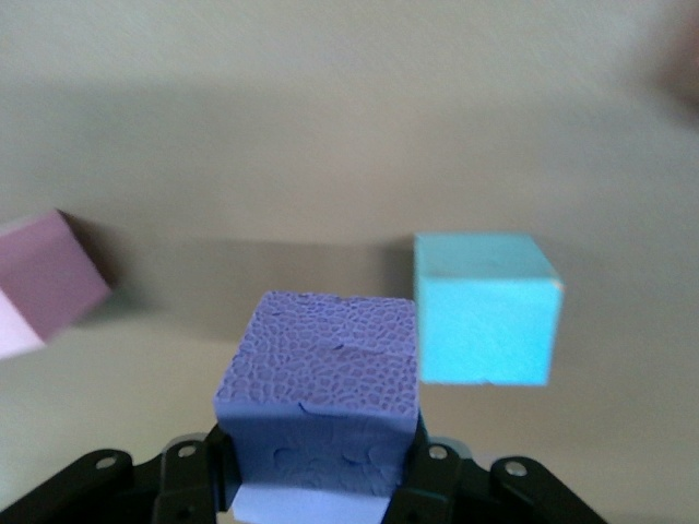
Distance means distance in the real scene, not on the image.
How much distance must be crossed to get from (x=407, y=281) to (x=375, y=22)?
5.40 inches

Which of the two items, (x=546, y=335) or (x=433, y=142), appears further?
(x=433, y=142)

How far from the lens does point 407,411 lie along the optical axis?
11.5 cm

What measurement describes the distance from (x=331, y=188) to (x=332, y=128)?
0.032m

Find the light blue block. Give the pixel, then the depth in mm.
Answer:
[487, 310], 191 mm

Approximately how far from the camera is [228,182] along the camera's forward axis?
0.773ft

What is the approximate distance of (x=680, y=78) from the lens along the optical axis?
19.6 centimetres

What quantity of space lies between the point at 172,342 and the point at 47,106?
157 mm

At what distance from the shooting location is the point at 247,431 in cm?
12.0

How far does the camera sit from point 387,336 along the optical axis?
0.465ft

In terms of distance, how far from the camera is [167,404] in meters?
0.315

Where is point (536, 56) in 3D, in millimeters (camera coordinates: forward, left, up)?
(196, -86, 99)

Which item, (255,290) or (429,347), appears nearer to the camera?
(429,347)

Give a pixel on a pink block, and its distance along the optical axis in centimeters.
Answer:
[48,278], 23.6 centimeters

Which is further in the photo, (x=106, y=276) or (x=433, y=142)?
(x=106, y=276)

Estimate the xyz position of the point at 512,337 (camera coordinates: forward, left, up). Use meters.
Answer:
(0.196, -0.074, -0.033)

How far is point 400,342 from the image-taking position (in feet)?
0.459

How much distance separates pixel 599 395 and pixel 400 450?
22.1 centimetres

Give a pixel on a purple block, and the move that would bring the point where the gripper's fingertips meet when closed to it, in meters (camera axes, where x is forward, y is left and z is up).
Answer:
(322, 360), offset (-0.034, -0.001, 0.033)

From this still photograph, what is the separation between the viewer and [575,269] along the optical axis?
240mm
